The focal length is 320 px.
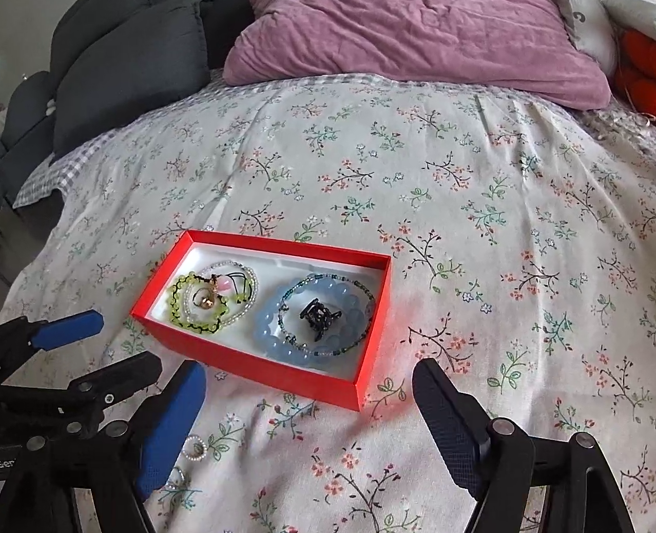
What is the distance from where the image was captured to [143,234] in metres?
0.350

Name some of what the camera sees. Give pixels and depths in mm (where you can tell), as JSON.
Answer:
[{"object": "red box", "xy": [257, 363], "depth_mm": 181}, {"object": "mauve pillow", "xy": [417, 11]}, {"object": "yellow-green bead bracelet", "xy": [193, 324]}, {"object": "pale blue bead bracelet", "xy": [273, 335]}]

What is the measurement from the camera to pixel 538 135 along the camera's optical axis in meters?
0.317

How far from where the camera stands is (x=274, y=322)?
0.209 metres

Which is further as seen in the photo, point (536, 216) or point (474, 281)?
point (536, 216)

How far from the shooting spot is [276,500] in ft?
0.527

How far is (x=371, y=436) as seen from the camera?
0.595 ft

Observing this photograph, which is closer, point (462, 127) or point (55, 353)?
point (55, 353)

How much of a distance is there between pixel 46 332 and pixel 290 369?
0.558 feet

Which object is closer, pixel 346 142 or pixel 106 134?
pixel 346 142

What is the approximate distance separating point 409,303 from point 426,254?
5.1 centimetres

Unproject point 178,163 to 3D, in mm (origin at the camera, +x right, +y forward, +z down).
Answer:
(-226, 428, -160)

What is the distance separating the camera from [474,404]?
82 millimetres

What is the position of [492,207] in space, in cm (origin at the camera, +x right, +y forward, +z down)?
(16.6, 28.5, -6.0)

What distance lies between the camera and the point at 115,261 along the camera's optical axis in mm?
332

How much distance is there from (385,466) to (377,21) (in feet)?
2.190

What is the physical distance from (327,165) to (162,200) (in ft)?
0.754

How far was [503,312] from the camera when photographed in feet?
0.726
